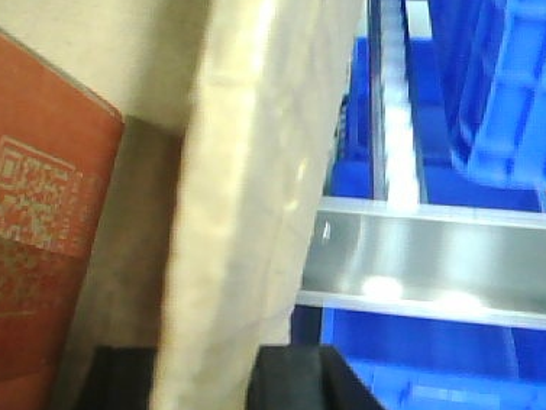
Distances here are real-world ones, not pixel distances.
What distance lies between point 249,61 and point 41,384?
0.645ft

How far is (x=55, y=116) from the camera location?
208mm

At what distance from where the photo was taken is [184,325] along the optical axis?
7.9cm

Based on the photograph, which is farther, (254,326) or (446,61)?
(446,61)

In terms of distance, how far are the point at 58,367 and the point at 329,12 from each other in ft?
0.597

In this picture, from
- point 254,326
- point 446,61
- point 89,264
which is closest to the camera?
point 254,326

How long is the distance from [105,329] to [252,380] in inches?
6.84

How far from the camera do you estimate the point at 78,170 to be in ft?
0.775

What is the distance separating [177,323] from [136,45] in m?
0.220

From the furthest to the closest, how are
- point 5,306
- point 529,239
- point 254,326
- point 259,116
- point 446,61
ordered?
point 446,61 > point 529,239 > point 5,306 > point 254,326 > point 259,116

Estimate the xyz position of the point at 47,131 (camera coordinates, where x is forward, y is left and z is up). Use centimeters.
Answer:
(20.4, 6.6, 2.2)

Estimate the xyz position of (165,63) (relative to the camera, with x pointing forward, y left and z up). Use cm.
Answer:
(28.1, 4.3, 5.7)

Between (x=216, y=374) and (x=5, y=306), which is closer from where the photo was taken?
(x=216, y=374)

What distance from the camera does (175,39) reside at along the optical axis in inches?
11.12

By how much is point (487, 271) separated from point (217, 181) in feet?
1.554

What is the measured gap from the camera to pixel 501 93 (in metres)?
0.517

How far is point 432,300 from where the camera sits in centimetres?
53.6

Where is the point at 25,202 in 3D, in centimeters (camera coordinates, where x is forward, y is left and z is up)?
(19.6, 6.9, 0.1)

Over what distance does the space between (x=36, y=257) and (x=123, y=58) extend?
9.9 cm

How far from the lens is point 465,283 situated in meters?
0.530

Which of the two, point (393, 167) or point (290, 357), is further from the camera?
point (393, 167)

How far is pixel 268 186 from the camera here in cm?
9.7

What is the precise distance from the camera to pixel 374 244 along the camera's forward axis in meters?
0.525
